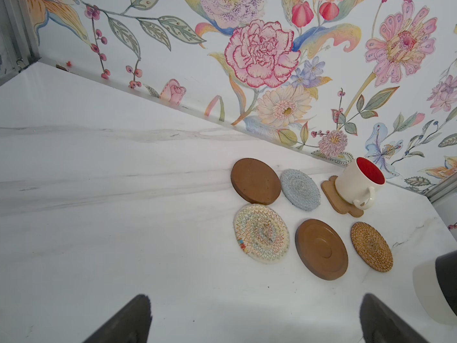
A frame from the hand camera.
If the photo were flipped vertically, which side would the white mug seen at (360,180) be on, right or left? Return JSON. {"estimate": "right"}
Pushing the white mug rightward: does that bring it nearer the image centre? Return JSON. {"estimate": "no"}
